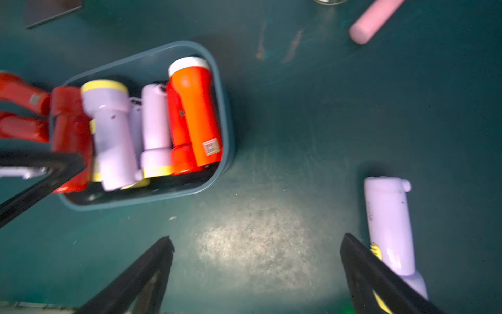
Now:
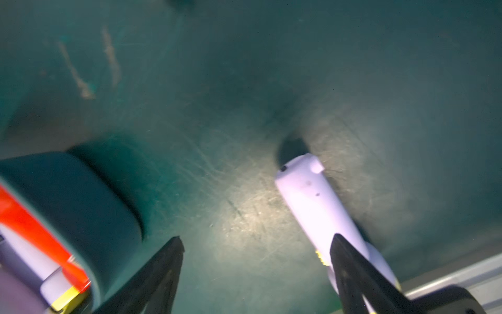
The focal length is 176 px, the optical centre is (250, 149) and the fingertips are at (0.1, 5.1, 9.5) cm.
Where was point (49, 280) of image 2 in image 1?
[153, 152]
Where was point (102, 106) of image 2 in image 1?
[264, 68]
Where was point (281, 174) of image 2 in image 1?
[375, 178]
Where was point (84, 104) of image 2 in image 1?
[253, 60]
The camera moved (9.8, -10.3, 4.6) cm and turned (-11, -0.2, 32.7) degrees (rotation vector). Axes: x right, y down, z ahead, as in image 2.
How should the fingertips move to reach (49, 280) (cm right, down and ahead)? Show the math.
Match in image 1: (153, 152)
Lens distortion: small
Corrected for the turn = (153, 152) rotated by (11, 0.2, -32.7) degrees = (163, 171)
Shift in x = 163 - 49 = 114 px
Pixels from centre = 163 - 250 = -87 px
Depth = (focal length * move right - pixels from centre * move ahead) / shift = (176 * 9.8 - (-87) * 4.6) / 114 = (1724.8 - (-400.2)) / 114 = 2125 / 114 = 18.6 cm
Right of the camera ≈ -21.2 cm
Down from the camera ≈ 13.0 cm
Offset = (right, down, depth) - fingertips = (-21.2, 13.0, 18.6) - (0.1, 5.1, 9.5) = (-21.3, 7.9, 9.1) cm
Would closing now pinch that exact spot? no
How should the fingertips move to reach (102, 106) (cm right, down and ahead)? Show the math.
Match in image 1: (264, 68)
Lens distortion: small
Corrected for the turn = (264, 68) rotated by (11, 0.2, -32.7) degrees = (205, 30)
Shift in x = 205 - 102 = 103 px
Pixels from centre = 205 - 250 = -45 px
Depth = (focal length * move right - pixels from centre * move ahead) / shift = (176 * 9.8 - (-45) * 4.6) / 103 = (1724.8 - (-207)) / 103 = 1931.8 / 103 = 18.8 cm
Right of the camera ≈ -15.9 cm
Down from the camera ≈ -4.2 cm
Offset = (right, down, depth) - fingertips = (-15.9, -4.2, 18.8) - (0.1, 5.1, 9.5) = (-16.0, -9.3, 9.3) cm
Would closing now pinch that exact spot? no
